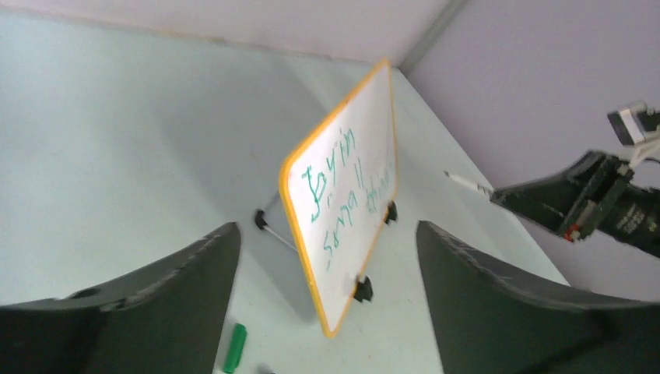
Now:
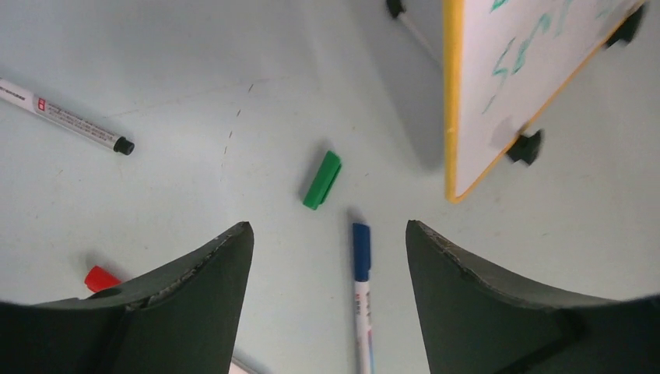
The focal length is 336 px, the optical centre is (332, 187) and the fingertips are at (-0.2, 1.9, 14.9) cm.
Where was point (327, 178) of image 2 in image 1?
[238, 345]
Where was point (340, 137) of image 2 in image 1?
[242, 312]
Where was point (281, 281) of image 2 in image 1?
out of view
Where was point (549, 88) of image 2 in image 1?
[361, 251]
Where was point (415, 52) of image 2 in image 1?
[279, 247]
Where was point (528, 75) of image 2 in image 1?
[344, 247]
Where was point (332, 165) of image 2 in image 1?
[240, 334]
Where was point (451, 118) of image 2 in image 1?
[309, 275]
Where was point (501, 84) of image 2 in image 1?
[331, 253]
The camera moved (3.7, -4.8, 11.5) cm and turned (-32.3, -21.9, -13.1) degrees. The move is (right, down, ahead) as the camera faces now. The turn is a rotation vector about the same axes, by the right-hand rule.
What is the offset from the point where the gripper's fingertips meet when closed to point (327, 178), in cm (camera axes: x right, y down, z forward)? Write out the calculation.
Same point in image 1: (238, 345)
Lens distortion: small
With the camera's turn undone = (238, 345) rotated by (32.3, 21.9, 13.1) degrees = (365, 134)
Shift in y = 134 - 178 = -44 px
Pixels from centre = 134 - 187 = -53 px
Depth = (focal length × move down - pixels from centre × move ahead) / shift = (336 × (-4.8) - (-53) × 11.5) / (-44) = (-1612.8 - (-609.5)) / (-44) = -1003.3 / (-44) = 22.8 cm
Right of the camera = (x - centre x) × depth / focal length = (327 - 332) × 22.8 / 336 = -0.3 cm
Down from the camera = (y - centre y) × depth / focal length = (178 - 187) × 22.8 / 336 = -0.6 cm
From the fingertips = (right, down, depth) - fingertips = (-0.3, -0.6, 22.8) - (-0.2, 1.9, 14.9) = (-0.1, -2.5, 7.9) cm
Between the fingers? no
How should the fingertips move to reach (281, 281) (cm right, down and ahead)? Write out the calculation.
Same point in image 1: out of view, so can't triangulate
Estimated depth ≈ 23.4 cm
Right of the camera = (x - centre x) × depth / focal length = (281 - 332) × 23.4 / 336 = -3.6 cm
Down from the camera = (y - centre y) × depth / focal length = (281 - 187) × 23.4 / 336 = 6.5 cm
From the fingertips = (right, down, depth) - fingertips = (-3.6, 6.5, 23.4) - (-0.2, 1.9, 14.9) = (-3.4, 4.6, 8.5) cm
Between the fingers? no
